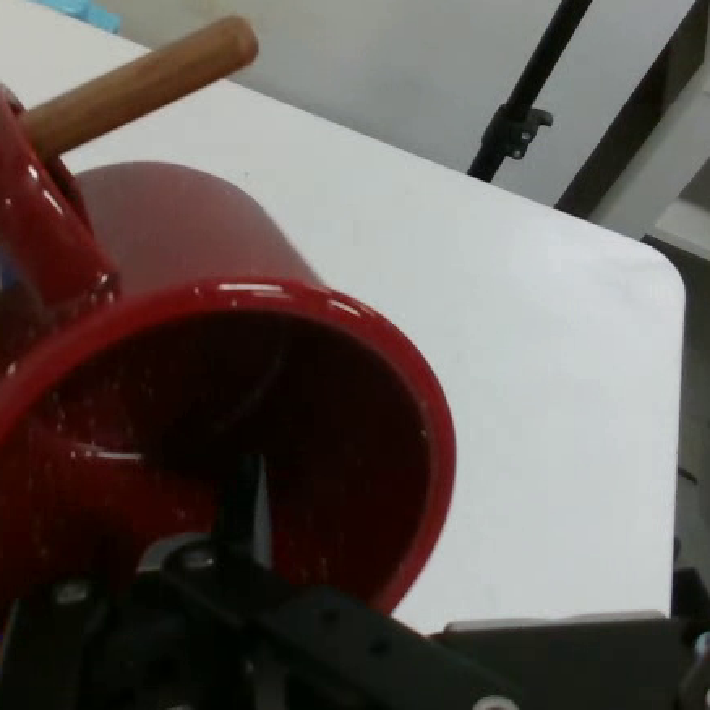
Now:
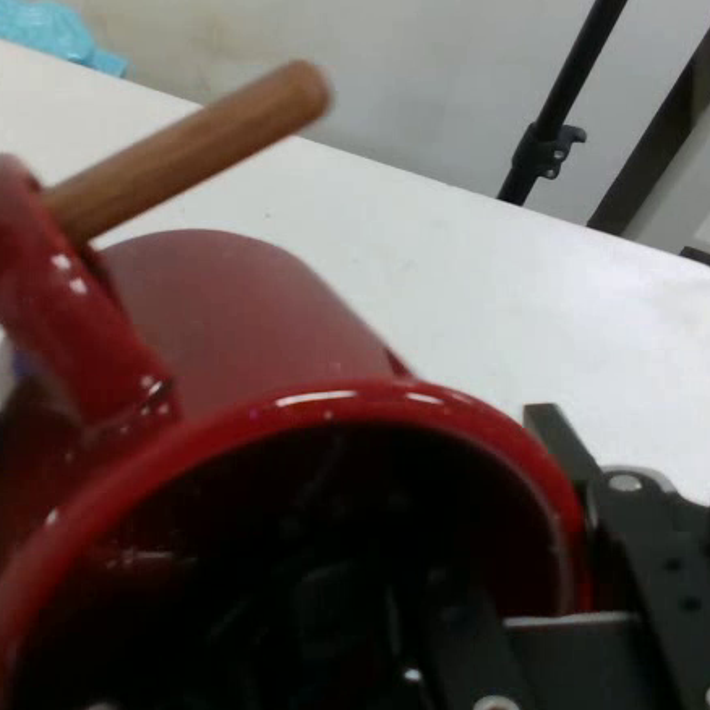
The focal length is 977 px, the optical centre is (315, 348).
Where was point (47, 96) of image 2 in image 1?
[43, 47]
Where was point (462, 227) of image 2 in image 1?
[429, 198]
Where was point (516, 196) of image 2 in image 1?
[485, 174]
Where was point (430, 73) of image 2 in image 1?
[411, 50]
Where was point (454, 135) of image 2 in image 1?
[432, 112]
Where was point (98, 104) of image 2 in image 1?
[91, 58]
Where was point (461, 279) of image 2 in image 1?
[424, 246]
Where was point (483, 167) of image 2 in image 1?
[458, 146]
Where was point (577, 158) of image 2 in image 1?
[545, 141]
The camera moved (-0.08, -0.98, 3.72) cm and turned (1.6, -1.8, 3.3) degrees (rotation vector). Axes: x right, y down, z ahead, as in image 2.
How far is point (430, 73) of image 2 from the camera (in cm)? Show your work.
Match in image 1: (411, 50)
Lens distortion: small
Corrected for the turn = (411, 50) rotated by (-1.6, 1.8, -3.3) degrees = (425, 73)
Parallax in x = 425 − 430 = -5 px, too small to triangulate
Depth by eye ≈ 102.7 cm
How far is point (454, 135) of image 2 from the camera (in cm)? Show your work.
Match in image 1: (432, 112)
Lens distortion: small
Corrected for the turn = (432, 112) rotated by (-1.6, 1.8, -3.3) degrees = (449, 133)
Parallax in x = 449 − 454 = -5 px, too small to triangulate
Depth by eye ≈ 108.6 cm
